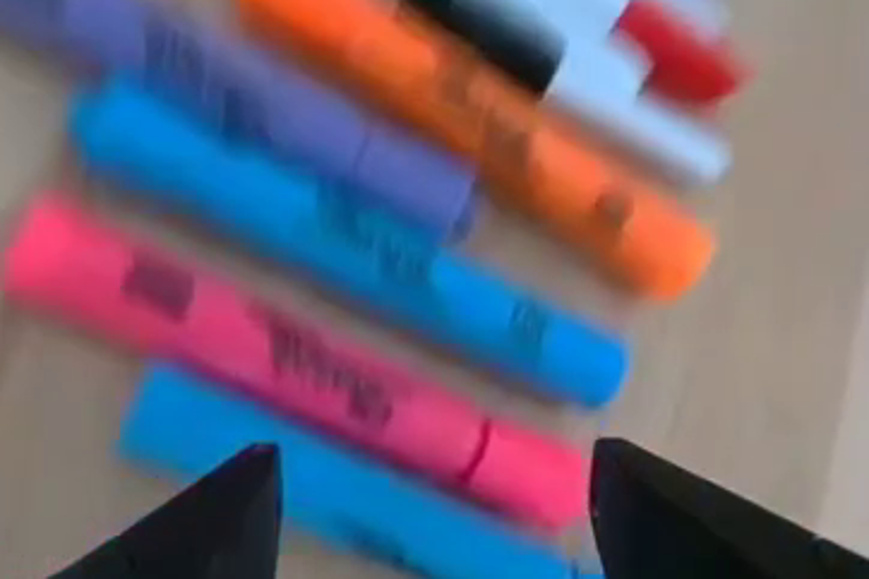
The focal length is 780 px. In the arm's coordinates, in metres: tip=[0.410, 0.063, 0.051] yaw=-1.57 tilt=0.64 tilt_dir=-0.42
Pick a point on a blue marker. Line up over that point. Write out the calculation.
Blue marker: pixel (351, 505)
Spot straight below the gripper: (355, 479)
Gap right in the picture ≈ 0.000 m
Gap up in the picture ≈ -0.005 m
Picture right, in the arm's axes = (cos(yaw), sin(yaw)) = (cos(-1.57), sin(-1.57)) = (0.001, -1.000)
Picture up, in the arm's axes = (-sin(yaw), cos(yaw)) = (1.000, 0.001)
Move = gap right * picture right + gap up * picture up = 0.000 * (0.001, -1.000) + (-0.005) * (1.000, 0.001) = (-0.005, 0.000) m
New position = tip + move = (0.410, 0.063) + (-0.005, 0.000) = (0.405, 0.063) m
Distance to move = sqrt((-0.005)^2 + 0.000^2) = 0.005 m
Already lined up (within 0.02 m)? 0.005 < 0.02, so yes
